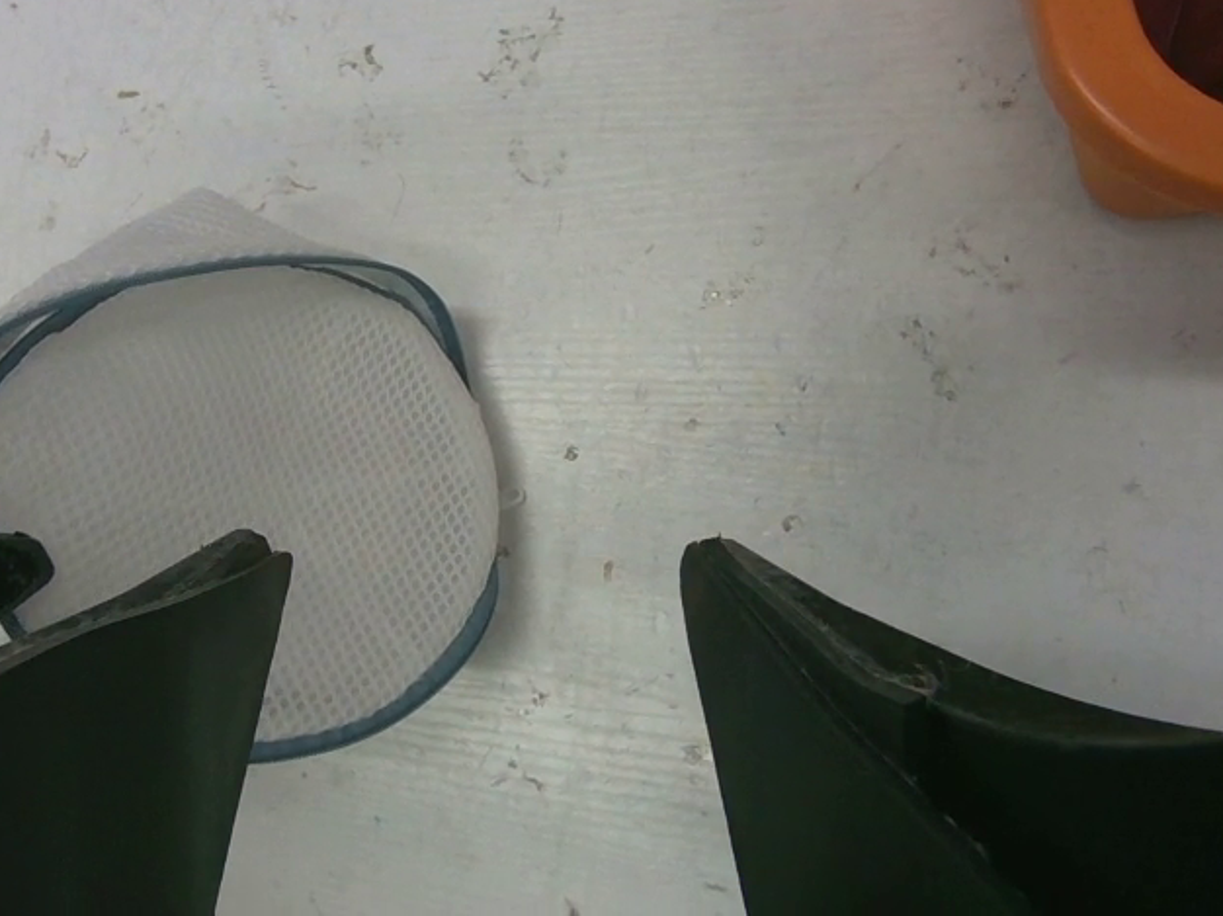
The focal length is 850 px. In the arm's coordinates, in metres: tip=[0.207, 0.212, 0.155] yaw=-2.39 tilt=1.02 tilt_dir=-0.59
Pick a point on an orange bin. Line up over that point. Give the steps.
Orange bin: at (1177, 153)
Going straight down, the gripper lands at: (639, 544)
Gap right in the picture ~ 0.123 m
Gap up in the picture ~ 0.075 m
Picture right, in the arm's axes = (cos(yaw), sin(yaw)) = (cos(-2.39), sin(-2.39)) = (-0.731, -0.683)
Picture up, in the arm's axes = (-sin(yaw), cos(yaw)) = (0.683, -0.731)
Move = gap right * picture right + gap up * picture up = 0.123 * (-0.731, -0.683) + 0.075 * (0.683, -0.731) = (-0.039, -0.139) m
Goal = tip + move = (0.207, 0.212) + (-0.039, -0.139) = (0.168, 0.073) m
Distance to move = sqrt((-0.039)**2 + (-0.139)**2) = 0.144 m
Lined up before the move (within 0.02 m)? 0.144 >= 0.02, so no
